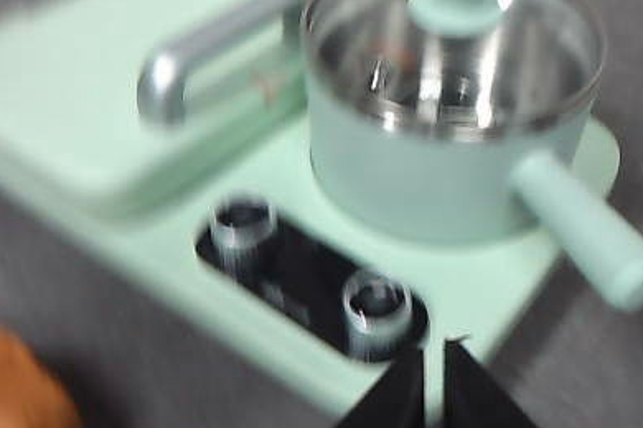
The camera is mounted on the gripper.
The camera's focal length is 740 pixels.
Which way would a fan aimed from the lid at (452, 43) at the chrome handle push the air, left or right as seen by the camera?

left

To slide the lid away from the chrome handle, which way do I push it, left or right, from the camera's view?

right

